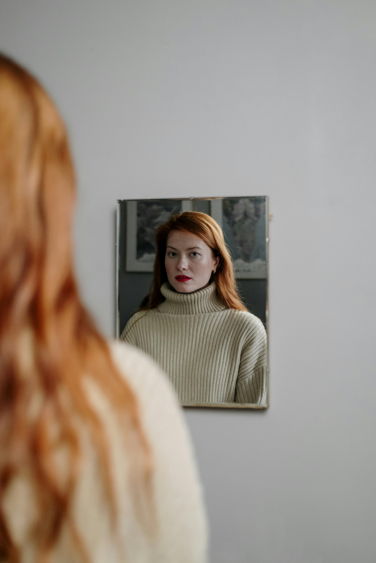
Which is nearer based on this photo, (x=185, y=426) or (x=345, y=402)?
(x=185, y=426)

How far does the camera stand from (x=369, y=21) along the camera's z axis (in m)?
1.42

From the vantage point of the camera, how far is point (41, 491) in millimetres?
474

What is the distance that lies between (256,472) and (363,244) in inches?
29.0

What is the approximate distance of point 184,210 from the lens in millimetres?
1460

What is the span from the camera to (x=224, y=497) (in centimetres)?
143

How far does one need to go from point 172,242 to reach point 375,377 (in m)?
0.71

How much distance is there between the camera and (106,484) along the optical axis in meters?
0.48

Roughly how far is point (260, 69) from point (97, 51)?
529 mm

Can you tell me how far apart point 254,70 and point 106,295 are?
2.72ft

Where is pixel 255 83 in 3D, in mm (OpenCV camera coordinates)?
(203, -597, 1464)

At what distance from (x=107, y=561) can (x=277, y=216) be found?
3.67ft

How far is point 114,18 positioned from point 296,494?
5.15ft

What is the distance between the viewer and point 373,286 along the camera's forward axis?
141 centimetres

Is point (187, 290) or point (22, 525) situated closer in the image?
point (22, 525)

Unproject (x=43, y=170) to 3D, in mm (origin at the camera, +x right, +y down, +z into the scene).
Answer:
(-147, -113, 494)

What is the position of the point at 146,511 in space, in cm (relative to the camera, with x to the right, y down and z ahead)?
(-4, 24, 51)

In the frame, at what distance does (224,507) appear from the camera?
1.43 metres

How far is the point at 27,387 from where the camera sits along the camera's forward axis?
1.57 feet

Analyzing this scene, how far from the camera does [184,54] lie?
1503mm
